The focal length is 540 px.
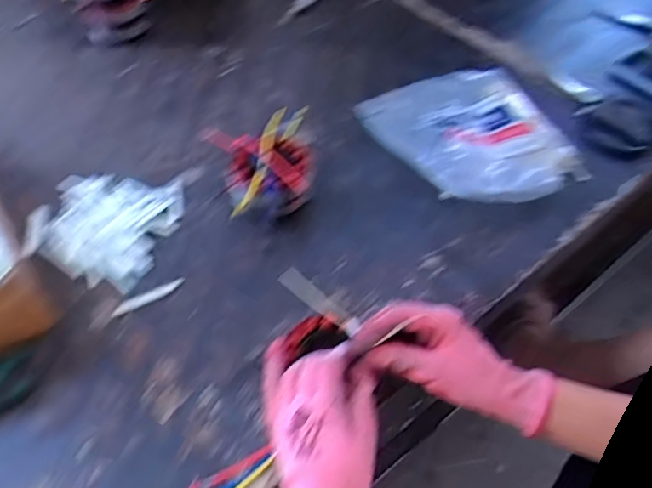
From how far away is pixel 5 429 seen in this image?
48.2 centimetres

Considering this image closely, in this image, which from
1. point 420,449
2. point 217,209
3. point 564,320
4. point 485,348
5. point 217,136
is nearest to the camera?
point 485,348

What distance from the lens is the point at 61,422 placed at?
48.6cm

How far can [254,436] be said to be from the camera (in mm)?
466

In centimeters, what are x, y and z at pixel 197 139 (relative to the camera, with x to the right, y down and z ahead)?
(-16.7, -13.5, 70.2)

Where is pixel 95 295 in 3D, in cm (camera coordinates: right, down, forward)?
(-23.5, 5.3, 55.4)

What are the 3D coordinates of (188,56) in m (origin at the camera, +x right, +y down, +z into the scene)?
(-0.199, -0.272, 0.783)

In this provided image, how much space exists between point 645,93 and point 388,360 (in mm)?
539

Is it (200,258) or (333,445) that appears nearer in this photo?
(333,445)

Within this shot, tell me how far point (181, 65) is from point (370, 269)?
0.43m

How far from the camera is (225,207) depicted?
608 millimetres

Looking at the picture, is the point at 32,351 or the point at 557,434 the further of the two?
the point at 32,351

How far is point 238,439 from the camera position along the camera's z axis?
46.5cm

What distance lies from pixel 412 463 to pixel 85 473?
66.0 centimetres

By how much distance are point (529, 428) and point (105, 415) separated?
360 mm

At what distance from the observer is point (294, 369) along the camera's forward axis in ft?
1.48

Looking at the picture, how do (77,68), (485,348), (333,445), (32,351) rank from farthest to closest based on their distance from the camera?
(77,68) > (32,351) > (485,348) > (333,445)

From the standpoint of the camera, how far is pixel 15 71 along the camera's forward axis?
781mm

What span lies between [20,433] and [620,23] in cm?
95.3

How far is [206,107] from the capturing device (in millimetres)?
746

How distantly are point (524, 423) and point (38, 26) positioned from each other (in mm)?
881

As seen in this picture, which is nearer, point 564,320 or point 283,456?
point 283,456

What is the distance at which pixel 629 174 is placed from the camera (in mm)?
640
